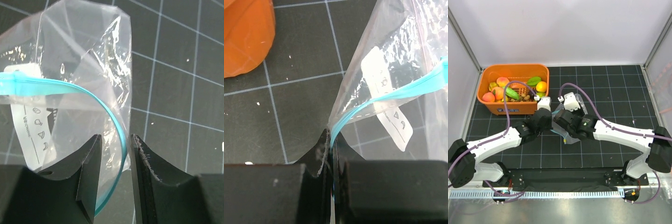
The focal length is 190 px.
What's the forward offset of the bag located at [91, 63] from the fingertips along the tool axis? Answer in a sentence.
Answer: The remaining forward travel before the fingers are even with the bag located at [91, 63] is 19.2 centimeters.
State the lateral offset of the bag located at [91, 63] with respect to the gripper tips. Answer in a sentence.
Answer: For the fingers to line up with the bag located at [91, 63], the hand should shift 4.4 centimeters left.
